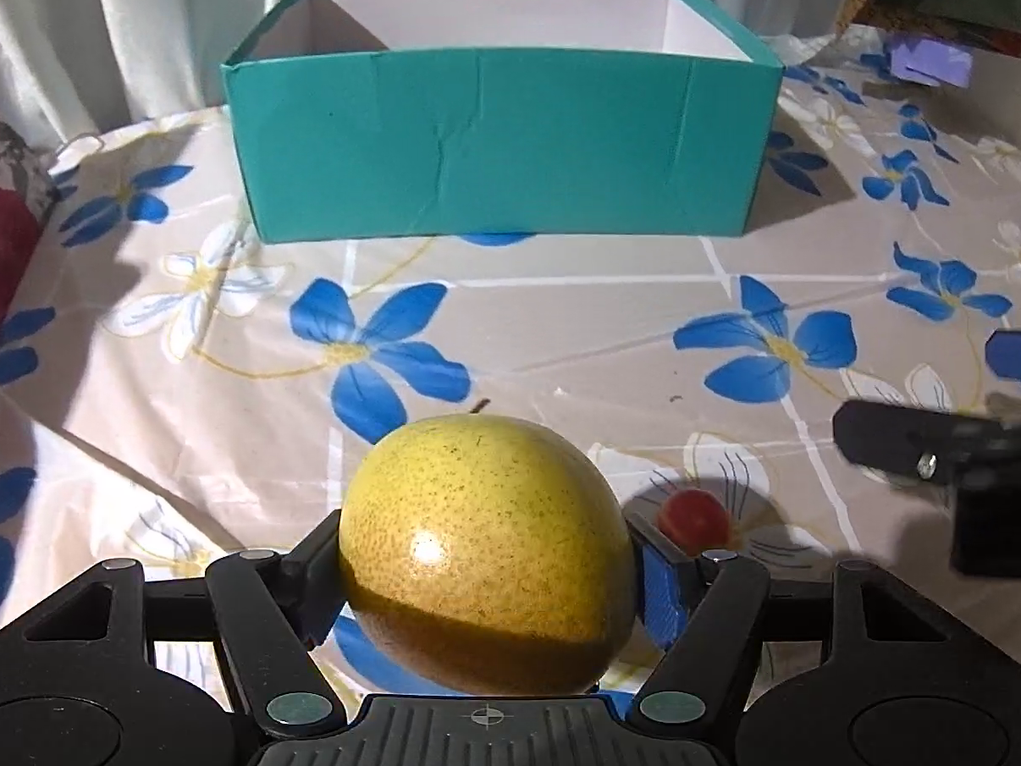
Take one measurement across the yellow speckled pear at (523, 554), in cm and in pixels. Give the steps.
Real size ≈ 5.6 cm
Opposite edges: (339, 554), (633, 554)
Size in pixels = 633 - 339 = 294 px
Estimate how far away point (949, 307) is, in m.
0.314
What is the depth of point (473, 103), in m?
0.285
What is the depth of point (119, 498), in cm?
22.2
